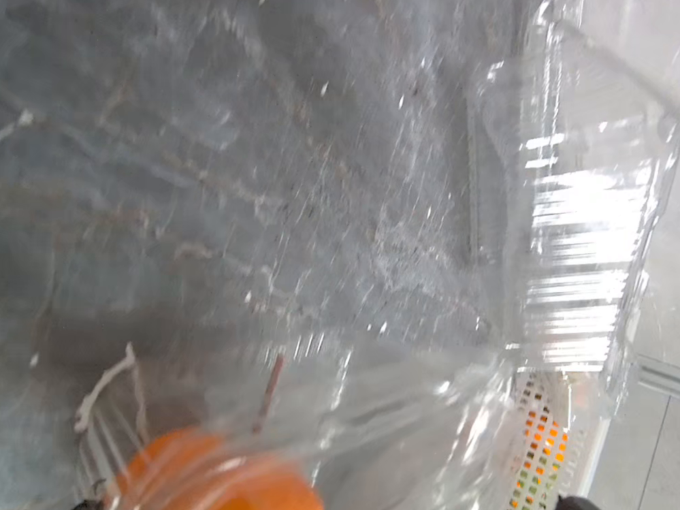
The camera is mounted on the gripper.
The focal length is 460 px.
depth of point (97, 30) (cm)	11
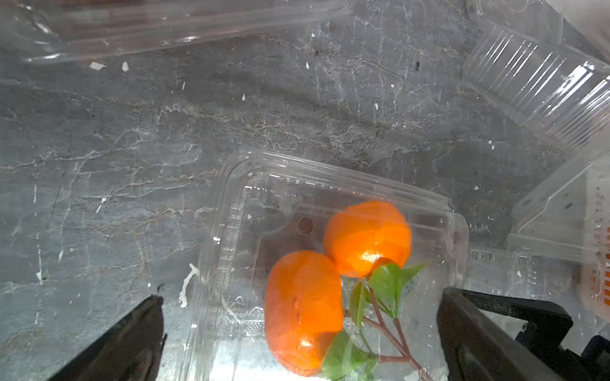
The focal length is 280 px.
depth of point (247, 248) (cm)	20
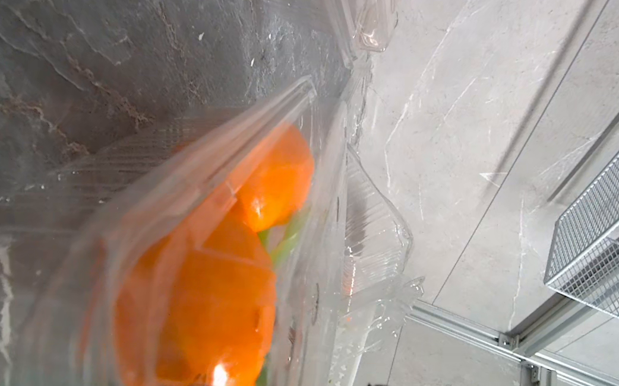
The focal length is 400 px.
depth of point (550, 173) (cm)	52
